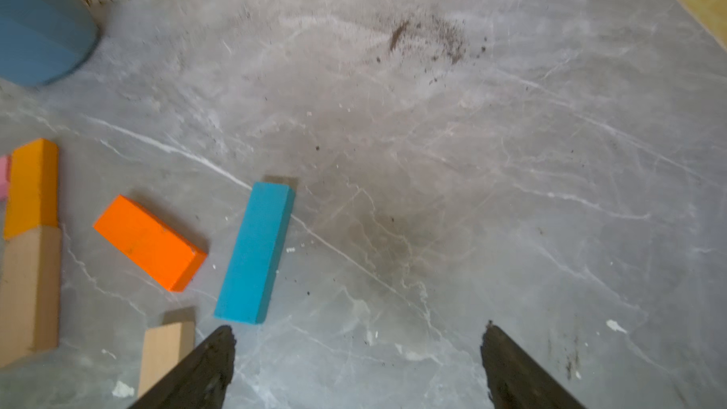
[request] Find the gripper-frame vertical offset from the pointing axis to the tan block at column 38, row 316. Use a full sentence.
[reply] For the arm to point straight at the tan block at column 38, row 316, its up/down shift in gripper coordinates is 7 cm down.
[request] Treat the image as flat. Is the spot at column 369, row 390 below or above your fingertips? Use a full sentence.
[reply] The spot at column 369, row 390 appears below the fingertips in the image.
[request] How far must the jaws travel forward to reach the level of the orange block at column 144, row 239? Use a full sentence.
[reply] The orange block at column 144, row 239 lies ahead of the gripper tips, along the gripper axis, by 10 cm.
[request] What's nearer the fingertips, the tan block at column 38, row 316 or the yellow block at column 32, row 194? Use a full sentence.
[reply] Given the tan block at column 38, row 316 and the yellow block at column 32, row 194, the closer one to the gripper is the tan block.
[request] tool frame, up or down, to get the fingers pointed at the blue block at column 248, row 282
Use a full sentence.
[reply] In the end effector's frame, the vertical direction toward the blue block at column 248, row 282 is down.
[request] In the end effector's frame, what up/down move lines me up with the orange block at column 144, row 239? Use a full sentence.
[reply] In the gripper's frame, the vertical correction needed to align with the orange block at column 144, row 239 is 3 cm down.
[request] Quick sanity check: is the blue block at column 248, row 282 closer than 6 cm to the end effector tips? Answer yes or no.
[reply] No
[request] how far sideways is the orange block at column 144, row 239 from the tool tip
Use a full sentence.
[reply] The left-right offset of the orange block at column 144, row 239 with respect to the end effector is 16 cm to the left.
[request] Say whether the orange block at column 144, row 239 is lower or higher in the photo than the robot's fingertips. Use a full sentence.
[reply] In the photo, the orange block at column 144, row 239 appears higher than the robot's fingertips.
